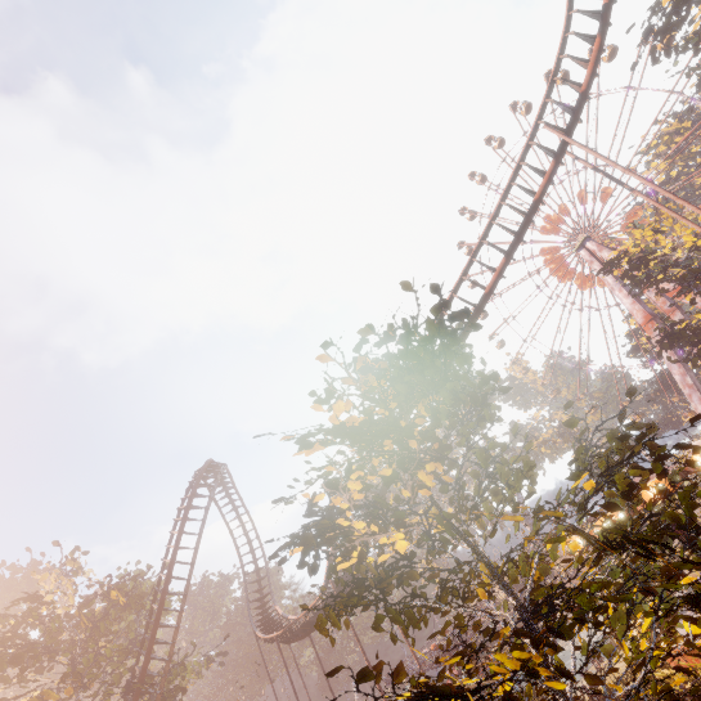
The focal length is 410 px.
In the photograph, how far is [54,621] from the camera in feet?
92.3

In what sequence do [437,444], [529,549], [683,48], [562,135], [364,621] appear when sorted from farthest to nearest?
[364,621], [529,549], [683,48], [562,135], [437,444]

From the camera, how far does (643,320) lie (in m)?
44.6

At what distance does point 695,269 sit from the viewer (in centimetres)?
2680

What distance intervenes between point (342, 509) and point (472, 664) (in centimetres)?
241

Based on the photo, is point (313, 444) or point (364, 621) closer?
point (313, 444)

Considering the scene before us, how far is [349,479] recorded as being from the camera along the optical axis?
5299 mm

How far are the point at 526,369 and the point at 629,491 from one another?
6287 centimetres

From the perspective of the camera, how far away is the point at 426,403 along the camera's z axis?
536 cm

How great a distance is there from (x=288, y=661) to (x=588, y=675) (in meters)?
85.7

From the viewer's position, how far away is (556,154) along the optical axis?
55.0 feet

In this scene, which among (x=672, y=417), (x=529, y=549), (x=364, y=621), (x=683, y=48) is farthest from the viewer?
(x=364, y=621)

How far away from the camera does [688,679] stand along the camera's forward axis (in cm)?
1318

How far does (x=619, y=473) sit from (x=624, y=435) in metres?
1.71

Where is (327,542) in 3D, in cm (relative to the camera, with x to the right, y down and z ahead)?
(-26, 224, 498)

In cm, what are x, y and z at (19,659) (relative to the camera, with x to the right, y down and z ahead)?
(-2045, 1904, 2681)

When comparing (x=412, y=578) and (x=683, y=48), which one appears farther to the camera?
(x=683, y=48)

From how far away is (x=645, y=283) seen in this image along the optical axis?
33.8 m

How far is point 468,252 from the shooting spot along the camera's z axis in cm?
6708

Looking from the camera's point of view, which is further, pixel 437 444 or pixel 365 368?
pixel 365 368

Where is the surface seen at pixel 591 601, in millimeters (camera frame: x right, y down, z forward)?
(1945, 2009, 3412)

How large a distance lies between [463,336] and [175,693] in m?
31.6

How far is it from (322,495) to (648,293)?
187 ft
